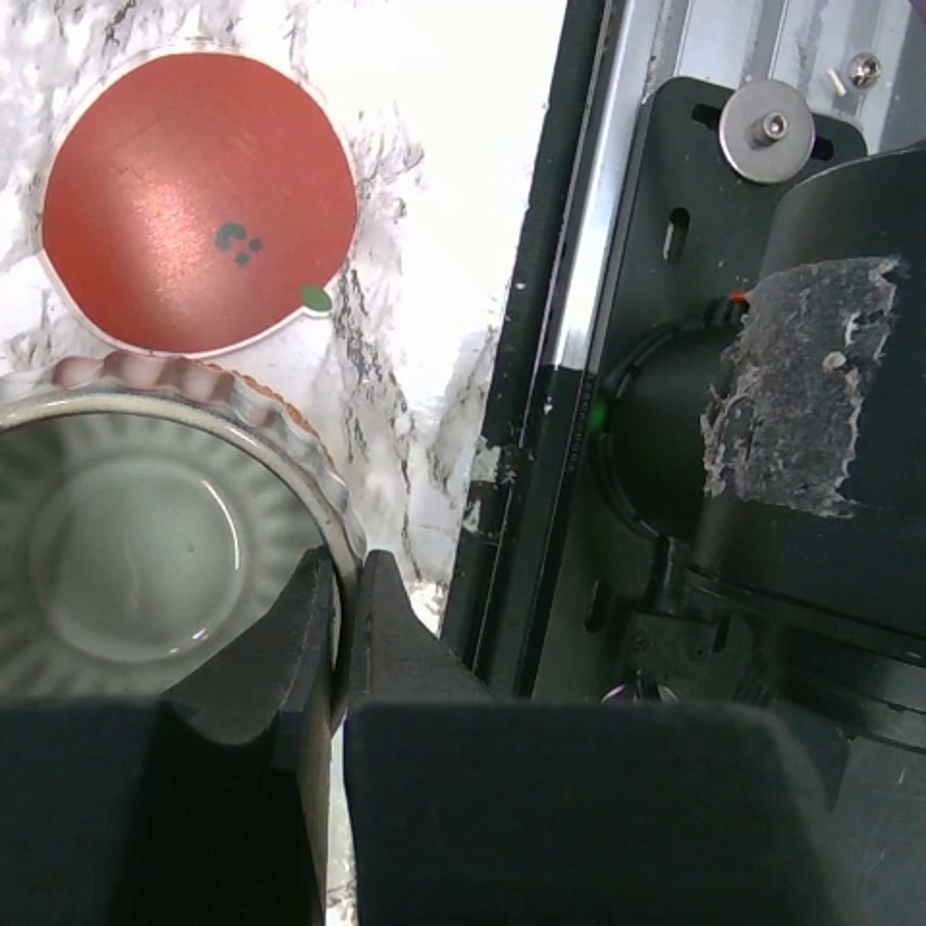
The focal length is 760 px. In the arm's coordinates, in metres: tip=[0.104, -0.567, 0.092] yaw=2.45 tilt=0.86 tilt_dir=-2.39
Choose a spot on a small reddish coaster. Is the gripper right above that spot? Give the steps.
Small reddish coaster: at (201, 211)
Going straight down, the gripper lands at: (327, 531)
Gap right in the picture ≈ -0.034 m
Gap up in the picture ≈ 0.090 m
Picture right, in the arm's axes = (cos(yaw), sin(yaw)) = (cos(2.45), sin(2.45)) = (-0.770, 0.638)
Picture up, in the arm's axes = (-sin(yaw), cos(yaw)) = (-0.638, -0.770)
Move = gap right × picture right + gap up × picture up = -0.034 × (-0.770, 0.638) + 0.090 × (-0.638, -0.770) = (-0.031, -0.091) m
Goal = tip + move = (0.104, -0.567) + (-0.031, -0.091) = (0.073, -0.658) m
Distance to move = √((-0.031)² + (-0.091)²) = 0.096 m
Lined up (within 0.02 m)? 0.096 ≥ 0.02, so no
